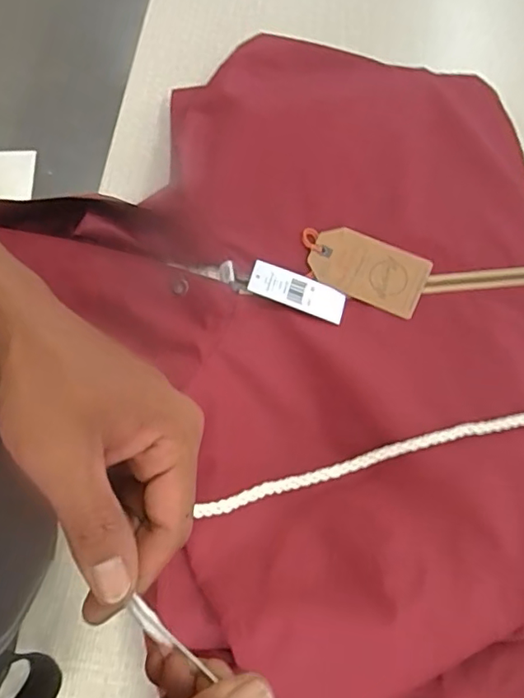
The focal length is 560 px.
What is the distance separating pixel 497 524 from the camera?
393 millimetres

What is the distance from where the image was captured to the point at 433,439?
40.7 centimetres

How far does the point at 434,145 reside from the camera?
1.693 feet

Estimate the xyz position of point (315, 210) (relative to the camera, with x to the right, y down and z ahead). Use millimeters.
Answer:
(47, -123, 493)

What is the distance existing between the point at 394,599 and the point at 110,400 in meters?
0.24

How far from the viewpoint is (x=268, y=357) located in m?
0.45

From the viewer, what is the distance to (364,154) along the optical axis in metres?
0.50

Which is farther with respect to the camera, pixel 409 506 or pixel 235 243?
pixel 235 243

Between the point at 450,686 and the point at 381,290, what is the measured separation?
29.5 cm

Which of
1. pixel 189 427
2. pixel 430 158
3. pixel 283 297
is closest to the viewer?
pixel 189 427

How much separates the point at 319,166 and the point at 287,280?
0.381 ft

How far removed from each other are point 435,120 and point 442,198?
0.09 metres

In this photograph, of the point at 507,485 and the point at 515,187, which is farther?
the point at 515,187

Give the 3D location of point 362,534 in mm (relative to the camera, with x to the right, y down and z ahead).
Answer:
(69, 129, 384)

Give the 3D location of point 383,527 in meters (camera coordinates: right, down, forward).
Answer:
(0.085, 0.125, 0.388)

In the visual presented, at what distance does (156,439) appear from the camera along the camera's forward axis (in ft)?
0.73

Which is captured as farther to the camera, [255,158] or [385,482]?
[255,158]

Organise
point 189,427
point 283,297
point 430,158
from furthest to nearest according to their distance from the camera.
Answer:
point 430,158, point 283,297, point 189,427

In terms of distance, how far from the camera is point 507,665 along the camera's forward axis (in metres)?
0.37

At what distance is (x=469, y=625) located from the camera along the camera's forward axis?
1.167 feet

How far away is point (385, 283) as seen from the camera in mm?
475

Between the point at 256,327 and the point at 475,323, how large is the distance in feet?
0.60
